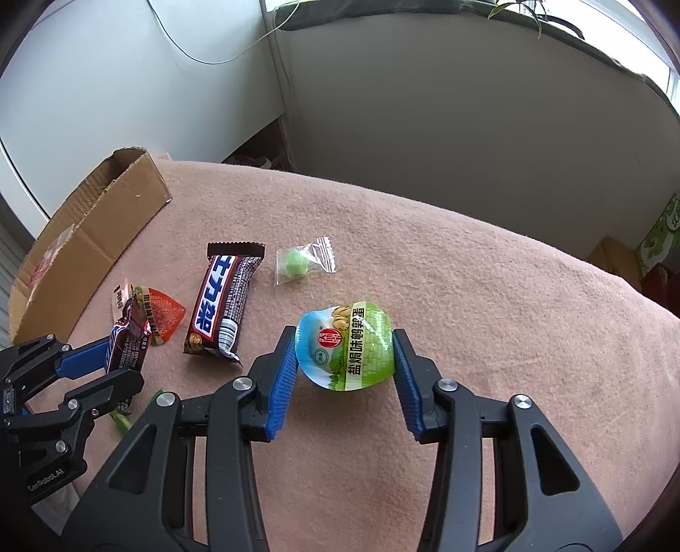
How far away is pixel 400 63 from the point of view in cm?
41.1

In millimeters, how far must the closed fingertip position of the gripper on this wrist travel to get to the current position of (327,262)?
53

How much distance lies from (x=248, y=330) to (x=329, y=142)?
2.144 feet

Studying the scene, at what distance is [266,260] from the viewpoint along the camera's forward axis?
0.17m

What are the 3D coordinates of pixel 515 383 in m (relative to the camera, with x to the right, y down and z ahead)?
(0.092, 0.061, 0.107)

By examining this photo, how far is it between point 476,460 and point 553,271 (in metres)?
0.15

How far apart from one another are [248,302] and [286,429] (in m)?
0.08

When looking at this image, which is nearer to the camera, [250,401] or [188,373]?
[250,401]

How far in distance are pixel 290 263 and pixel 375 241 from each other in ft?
0.18

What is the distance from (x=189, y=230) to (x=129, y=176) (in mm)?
91

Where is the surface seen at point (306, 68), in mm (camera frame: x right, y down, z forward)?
(-87, -492, 503)

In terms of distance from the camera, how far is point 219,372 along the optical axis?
13.0 cm

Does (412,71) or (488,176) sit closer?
(412,71)

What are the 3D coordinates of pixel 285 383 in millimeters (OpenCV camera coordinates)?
(-21, 43, 89)

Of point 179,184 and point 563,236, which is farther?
point 563,236

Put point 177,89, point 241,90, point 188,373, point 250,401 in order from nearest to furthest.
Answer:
point 250,401, point 188,373, point 177,89, point 241,90

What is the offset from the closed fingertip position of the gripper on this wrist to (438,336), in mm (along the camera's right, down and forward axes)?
(50, 0, 0)

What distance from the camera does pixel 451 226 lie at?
0.17 m

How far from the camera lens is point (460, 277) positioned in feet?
0.48

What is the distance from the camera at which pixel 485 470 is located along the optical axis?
0.08 m

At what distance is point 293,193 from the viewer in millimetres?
205

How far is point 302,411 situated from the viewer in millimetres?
115

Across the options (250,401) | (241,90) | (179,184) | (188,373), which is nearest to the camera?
(250,401)

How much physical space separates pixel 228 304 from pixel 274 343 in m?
0.03

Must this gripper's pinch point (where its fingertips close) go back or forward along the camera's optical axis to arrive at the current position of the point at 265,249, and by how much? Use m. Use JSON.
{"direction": "forward", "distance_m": 0.047}

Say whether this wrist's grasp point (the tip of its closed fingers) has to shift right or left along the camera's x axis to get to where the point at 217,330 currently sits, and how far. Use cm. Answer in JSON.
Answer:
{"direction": "left", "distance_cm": 6.5}

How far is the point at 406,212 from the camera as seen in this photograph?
0.18 meters
